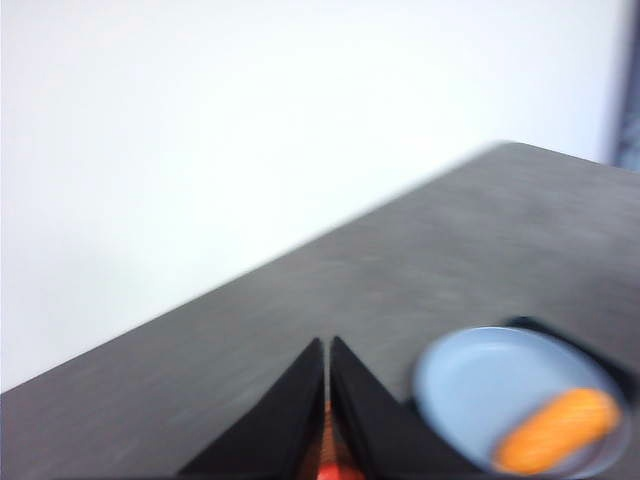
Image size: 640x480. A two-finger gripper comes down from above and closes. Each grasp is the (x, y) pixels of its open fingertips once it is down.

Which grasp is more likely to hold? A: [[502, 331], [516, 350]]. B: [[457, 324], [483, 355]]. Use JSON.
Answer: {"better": "B", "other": "off_balance"}

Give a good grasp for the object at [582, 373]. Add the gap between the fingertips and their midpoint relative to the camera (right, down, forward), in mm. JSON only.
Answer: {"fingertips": [[462, 328], [487, 350]], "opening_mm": 49, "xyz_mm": [198, 133, 613]}

